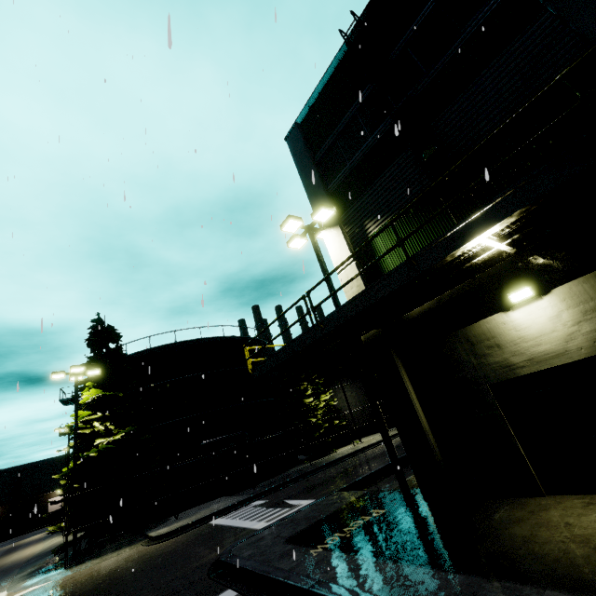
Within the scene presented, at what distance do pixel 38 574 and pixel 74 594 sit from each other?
8.12 meters

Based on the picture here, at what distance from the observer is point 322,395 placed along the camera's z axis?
33438 millimetres

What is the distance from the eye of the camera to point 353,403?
35000 millimetres

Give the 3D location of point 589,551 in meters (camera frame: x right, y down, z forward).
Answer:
(4.25, 3.69, 4.34)

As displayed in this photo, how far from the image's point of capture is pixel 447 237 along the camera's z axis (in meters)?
5.20

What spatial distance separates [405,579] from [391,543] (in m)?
1.55

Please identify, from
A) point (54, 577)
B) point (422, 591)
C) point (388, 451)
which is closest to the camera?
point (422, 591)

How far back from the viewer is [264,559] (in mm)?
7746

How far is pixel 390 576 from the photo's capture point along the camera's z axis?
525 cm

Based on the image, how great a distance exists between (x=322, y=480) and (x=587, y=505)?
13.8 meters

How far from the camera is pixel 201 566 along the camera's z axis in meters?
9.48

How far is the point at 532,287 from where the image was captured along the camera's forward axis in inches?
262

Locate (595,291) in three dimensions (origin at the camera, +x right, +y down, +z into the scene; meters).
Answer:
(5.85, -0.12, 5.86)

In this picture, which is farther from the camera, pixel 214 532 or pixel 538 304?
pixel 214 532

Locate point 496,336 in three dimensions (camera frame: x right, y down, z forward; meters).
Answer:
(4.79, 0.93, 7.18)

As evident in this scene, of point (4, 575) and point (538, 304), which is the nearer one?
point (538, 304)

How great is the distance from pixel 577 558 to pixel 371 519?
500cm

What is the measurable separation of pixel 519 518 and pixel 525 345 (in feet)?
11.3

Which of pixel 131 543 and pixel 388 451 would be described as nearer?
pixel 388 451

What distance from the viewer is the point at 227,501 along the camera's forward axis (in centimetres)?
1841

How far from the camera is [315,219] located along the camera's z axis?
11.5m

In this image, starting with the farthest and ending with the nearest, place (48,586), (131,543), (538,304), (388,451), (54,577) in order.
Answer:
(131,543) > (54,577) > (48,586) > (388,451) > (538,304)

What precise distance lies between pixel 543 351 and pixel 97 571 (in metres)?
18.6
